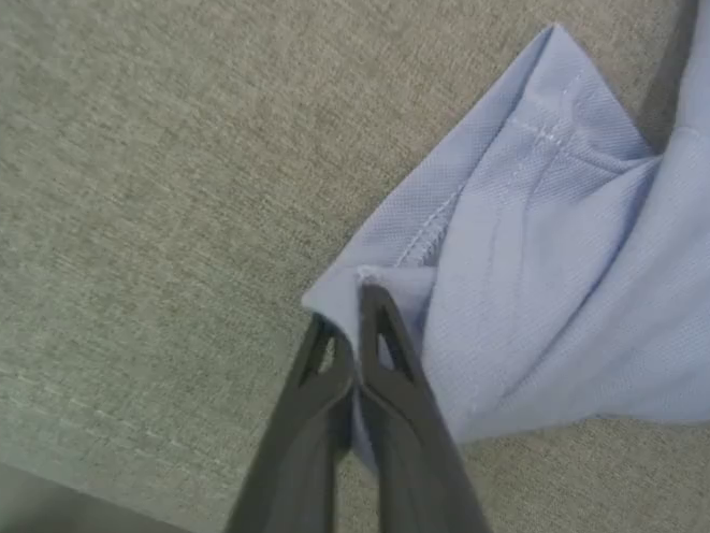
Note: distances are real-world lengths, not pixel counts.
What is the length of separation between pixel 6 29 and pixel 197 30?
3.8 cm

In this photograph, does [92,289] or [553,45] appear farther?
[553,45]

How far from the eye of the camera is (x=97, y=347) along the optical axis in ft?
0.40

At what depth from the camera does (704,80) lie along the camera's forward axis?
139 millimetres

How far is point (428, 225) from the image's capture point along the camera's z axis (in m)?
0.13

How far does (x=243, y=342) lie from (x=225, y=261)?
2.0 cm

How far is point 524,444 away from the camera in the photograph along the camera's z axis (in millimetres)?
162

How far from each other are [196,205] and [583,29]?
124 millimetres

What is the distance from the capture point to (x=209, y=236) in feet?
0.41

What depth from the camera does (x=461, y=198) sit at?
12.8 cm

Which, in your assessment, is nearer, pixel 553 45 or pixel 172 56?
pixel 172 56

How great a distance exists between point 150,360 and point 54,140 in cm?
5.3

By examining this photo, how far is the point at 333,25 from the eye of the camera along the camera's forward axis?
5.05 inches

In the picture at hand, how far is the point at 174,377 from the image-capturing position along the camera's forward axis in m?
0.13

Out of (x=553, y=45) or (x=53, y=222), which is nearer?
(x=53, y=222)

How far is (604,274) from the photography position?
12.3 centimetres

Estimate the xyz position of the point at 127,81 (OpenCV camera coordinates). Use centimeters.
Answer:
(-5.0, -4.1, 11.5)

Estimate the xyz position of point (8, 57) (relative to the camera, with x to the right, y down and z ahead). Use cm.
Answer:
(-7.2, -4.3, 10.9)

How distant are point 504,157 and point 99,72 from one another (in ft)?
0.32

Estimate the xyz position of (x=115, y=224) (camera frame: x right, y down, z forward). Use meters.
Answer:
(-0.053, -0.009, 0.119)

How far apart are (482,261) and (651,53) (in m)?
0.11
